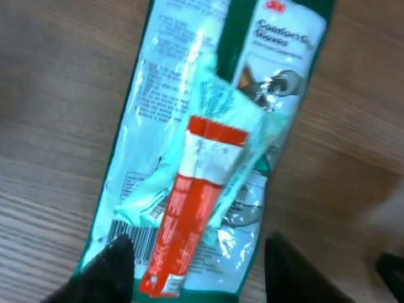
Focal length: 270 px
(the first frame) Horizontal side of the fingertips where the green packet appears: right
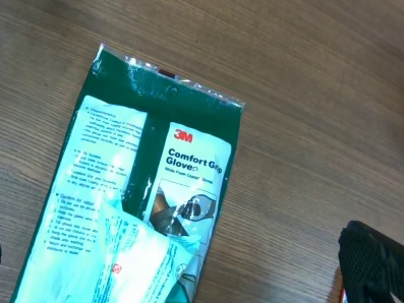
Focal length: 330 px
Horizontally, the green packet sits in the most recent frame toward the left.
